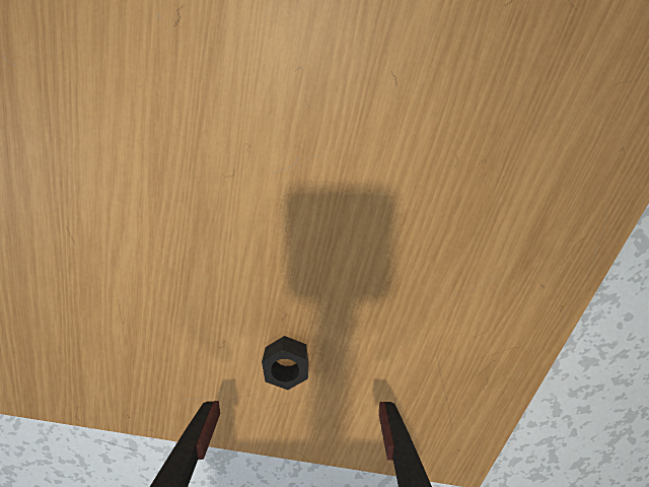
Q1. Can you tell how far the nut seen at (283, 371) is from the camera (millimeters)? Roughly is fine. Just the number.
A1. 151

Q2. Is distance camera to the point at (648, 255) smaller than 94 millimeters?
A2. No.

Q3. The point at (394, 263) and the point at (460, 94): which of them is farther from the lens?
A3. point at (394, 263)

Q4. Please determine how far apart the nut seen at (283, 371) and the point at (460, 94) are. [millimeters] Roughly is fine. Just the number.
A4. 136

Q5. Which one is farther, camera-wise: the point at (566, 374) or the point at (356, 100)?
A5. point at (566, 374)

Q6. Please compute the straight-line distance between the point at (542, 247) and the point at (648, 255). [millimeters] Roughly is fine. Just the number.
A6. 49

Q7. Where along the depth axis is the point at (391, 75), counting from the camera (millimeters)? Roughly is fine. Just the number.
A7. 112

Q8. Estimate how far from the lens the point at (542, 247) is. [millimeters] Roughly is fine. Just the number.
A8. 135

